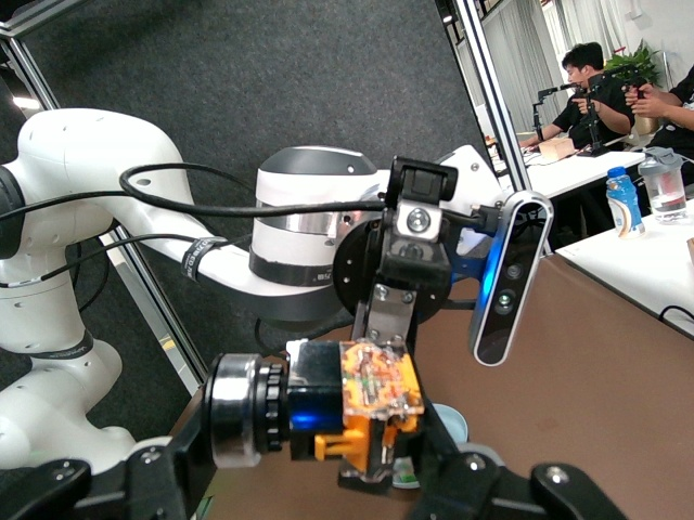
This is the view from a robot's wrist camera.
How far is pixel (206, 351) from me, looking through this camera? Tell me briefly. The distance from the camera to pixel (206, 351) is 142.0 cm.
Work out how far pixel (312, 28) is from the camera's viewpoint. Tell me briefly. The camera sees pixel (312, 28) at a depth of 119.7 cm.
Let me check the distance from pixel (206, 351) to pixel (372, 147). Tell me briefly. Taking depth into account, pixel (206, 351) and pixel (372, 147) are 86.8 cm apart.
Camera-to-pixel (372, 147) range? Tell me briefly. The distance between the lens and pixel (372, 147) is 127.6 cm.
Figure out the depth difference between pixel (132, 145) and the closer pixel (301, 196)
Tell me briefly. The distance from the camera to pixel (132, 145) exceeds that to pixel (301, 196) by 11.6 cm.
I'd like the distance from the camera to pixel (435, 377). Tell me briefly. The depth of pixel (435, 377) is 90.7 cm.
